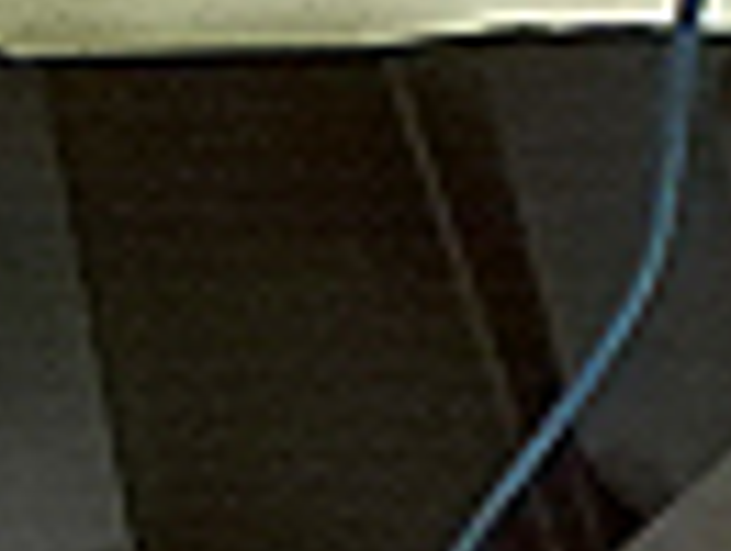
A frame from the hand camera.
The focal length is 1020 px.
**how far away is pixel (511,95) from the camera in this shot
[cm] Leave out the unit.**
47.2

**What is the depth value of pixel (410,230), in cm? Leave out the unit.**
47.0

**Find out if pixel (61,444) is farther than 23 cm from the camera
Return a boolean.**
True

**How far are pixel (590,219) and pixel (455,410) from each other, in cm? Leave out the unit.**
10.4

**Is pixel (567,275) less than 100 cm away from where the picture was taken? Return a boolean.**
True

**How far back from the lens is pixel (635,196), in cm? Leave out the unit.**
49.3

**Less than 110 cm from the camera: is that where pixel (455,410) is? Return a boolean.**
True

